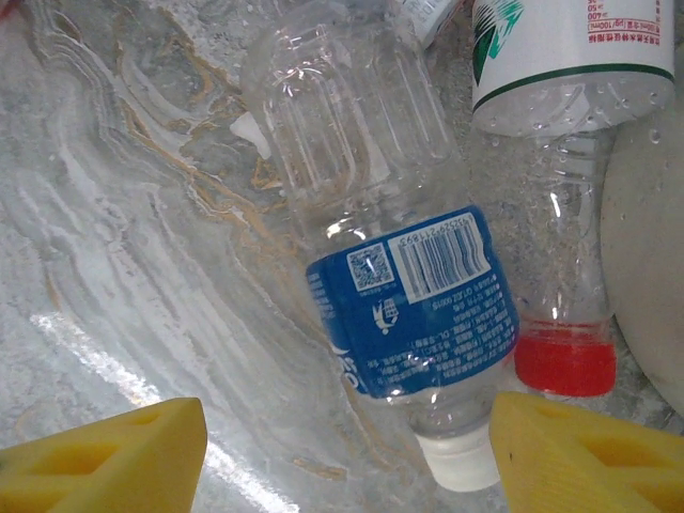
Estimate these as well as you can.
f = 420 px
Sideways distance, fingertips to the blue-label bottle seen at (410, 309), in inches?
0.7 in right.
Checking alignment with the red-capped bottle seen at (566, 358): does the arm go left or right?
Right.
In gripper-forward terms, how far away is the red-capped bottle seen at (566, 358) from the tips, in inches?
1.6 in.
How far must the jaws travel forward to reach the level of the blue-label bottle seen at (410, 309), in inches?
1.2 in.
